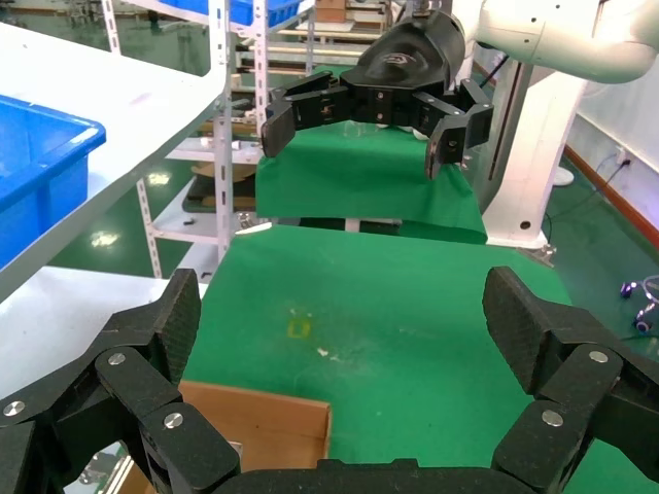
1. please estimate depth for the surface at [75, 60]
The camera is 64 centimetres from the surface at [75, 60].
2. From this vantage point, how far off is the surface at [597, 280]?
Somewhere near 242 centimetres.
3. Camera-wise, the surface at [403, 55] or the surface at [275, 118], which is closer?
That's the surface at [275, 118].
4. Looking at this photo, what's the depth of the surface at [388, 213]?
Around 145 centimetres.
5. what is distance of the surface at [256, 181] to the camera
The camera is 139 centimetres from the surface at [256, 181].
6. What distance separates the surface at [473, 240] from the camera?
It's 143 centimetres away.
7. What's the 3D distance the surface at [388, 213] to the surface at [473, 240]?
I get 28 centimetres.
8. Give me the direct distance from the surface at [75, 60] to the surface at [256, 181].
roughly 77 centimetres
